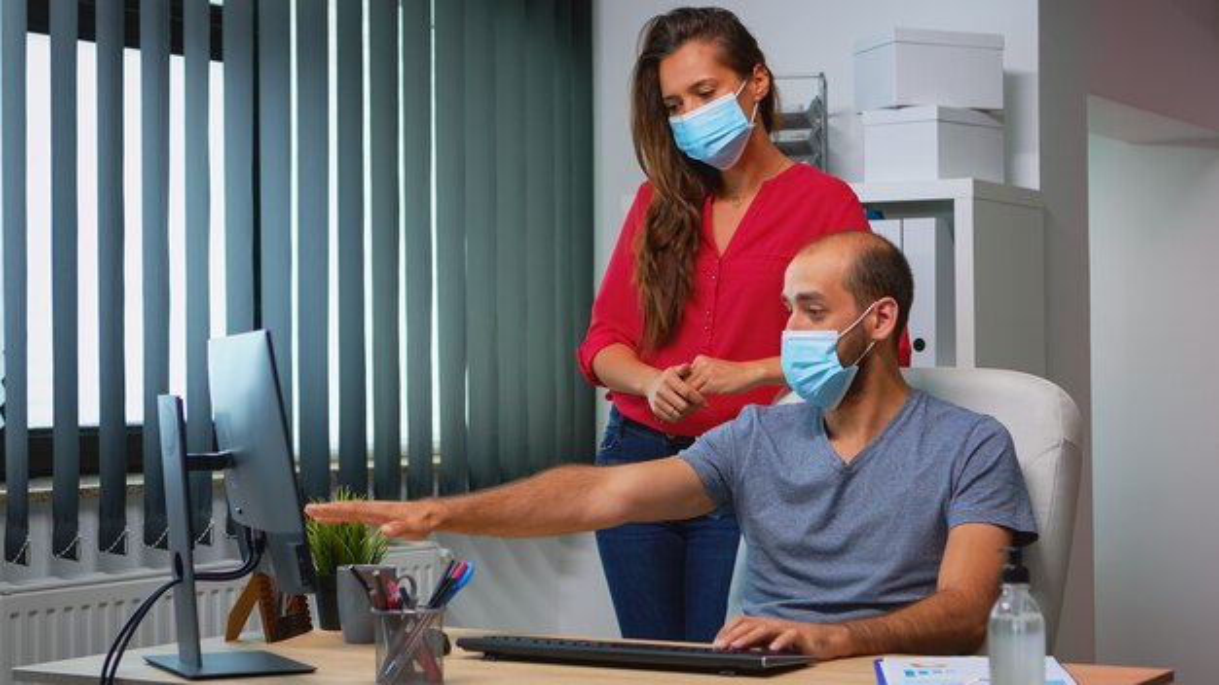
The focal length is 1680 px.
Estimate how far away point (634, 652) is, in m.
1.814
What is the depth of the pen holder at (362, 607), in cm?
216.4
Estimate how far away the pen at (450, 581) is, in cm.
185.0
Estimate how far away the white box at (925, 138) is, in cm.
373.6
